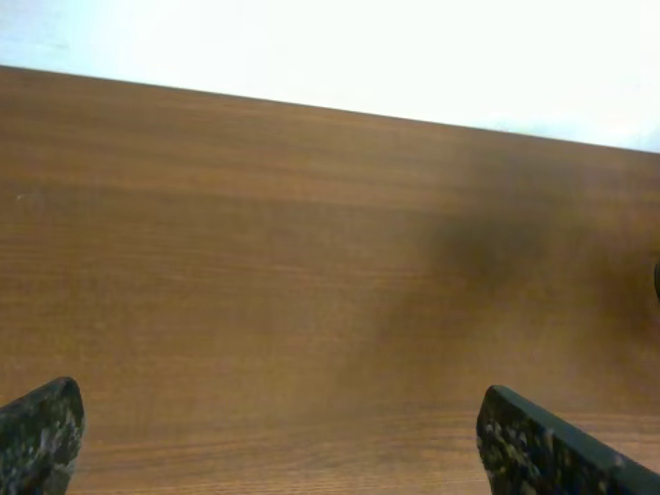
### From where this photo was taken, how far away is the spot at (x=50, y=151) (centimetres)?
Estimated at 44.4 centimetres.

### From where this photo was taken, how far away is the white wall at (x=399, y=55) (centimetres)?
Estimated at 53.1 centimetres.

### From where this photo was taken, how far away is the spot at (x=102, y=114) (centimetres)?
Estimated at 48.3 centimetres.

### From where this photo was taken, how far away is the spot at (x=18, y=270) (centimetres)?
Estimated at 38.4 centimetres.

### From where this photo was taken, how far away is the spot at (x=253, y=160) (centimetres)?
Estimated at 52.0 centimetres.

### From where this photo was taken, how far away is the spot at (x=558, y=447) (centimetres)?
Estimated at 7.4 centimetres.

